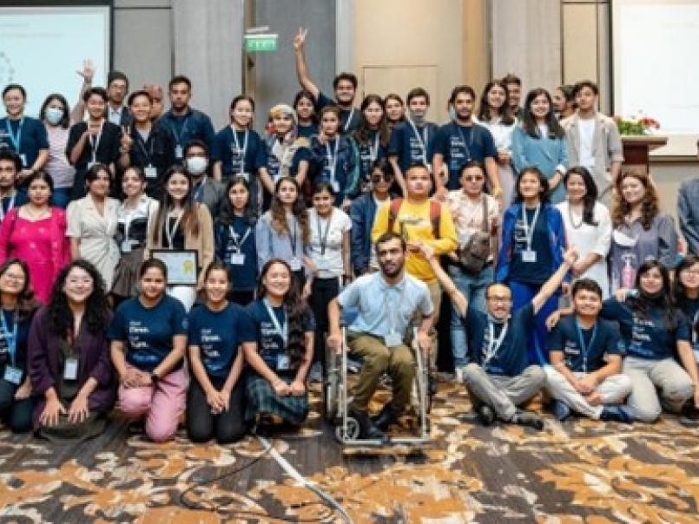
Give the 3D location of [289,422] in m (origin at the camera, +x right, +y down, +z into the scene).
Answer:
(-0.32, 0.86, 3.91)

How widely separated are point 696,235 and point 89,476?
390cm

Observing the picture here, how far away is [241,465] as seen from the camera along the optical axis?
336cm

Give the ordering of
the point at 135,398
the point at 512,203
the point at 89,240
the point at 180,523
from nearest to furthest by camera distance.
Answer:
1. the point at 180,523
2. the point at 135,398
3. the point at 89,240
4. the point at 512,203

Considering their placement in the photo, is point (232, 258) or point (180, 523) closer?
point (180, 523)

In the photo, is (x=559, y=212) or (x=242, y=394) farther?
(x=559, y=212)

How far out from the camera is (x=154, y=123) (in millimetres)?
5355

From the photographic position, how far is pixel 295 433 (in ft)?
12.7

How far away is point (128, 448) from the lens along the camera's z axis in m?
3.61

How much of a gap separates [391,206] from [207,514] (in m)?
2.61

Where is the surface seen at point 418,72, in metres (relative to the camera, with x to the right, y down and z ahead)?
(0.88, -2.46, 9.57)

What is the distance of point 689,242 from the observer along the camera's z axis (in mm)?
4872

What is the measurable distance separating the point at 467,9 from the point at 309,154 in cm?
521

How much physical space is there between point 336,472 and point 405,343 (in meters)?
0.96

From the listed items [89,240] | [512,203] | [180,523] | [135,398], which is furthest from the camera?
[512,203]

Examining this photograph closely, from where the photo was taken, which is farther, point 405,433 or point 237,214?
point 237,214

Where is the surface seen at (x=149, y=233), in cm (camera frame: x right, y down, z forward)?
(-126, -18, 453)

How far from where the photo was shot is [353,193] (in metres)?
5.37

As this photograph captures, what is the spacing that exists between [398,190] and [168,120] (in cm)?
182

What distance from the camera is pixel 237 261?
4.75 m

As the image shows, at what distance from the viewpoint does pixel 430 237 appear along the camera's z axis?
474 centimetres

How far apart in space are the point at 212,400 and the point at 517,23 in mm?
5972

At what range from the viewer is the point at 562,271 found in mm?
4660
